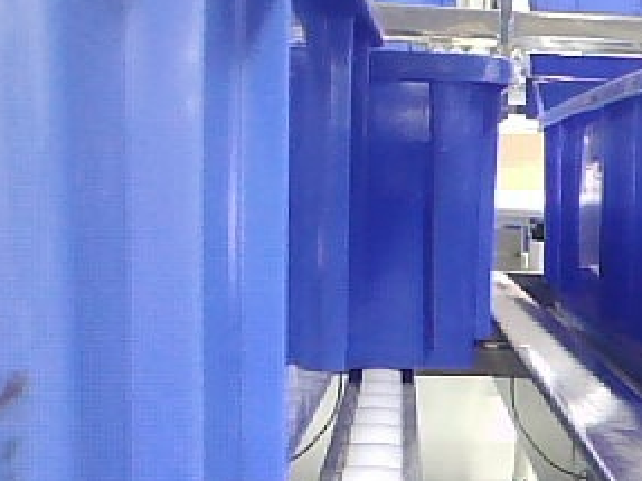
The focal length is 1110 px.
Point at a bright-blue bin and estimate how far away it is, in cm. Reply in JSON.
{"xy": [607, 139], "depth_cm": 71.2}
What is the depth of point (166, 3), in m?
0.162
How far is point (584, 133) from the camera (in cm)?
78.2
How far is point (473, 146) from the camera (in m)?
0.606
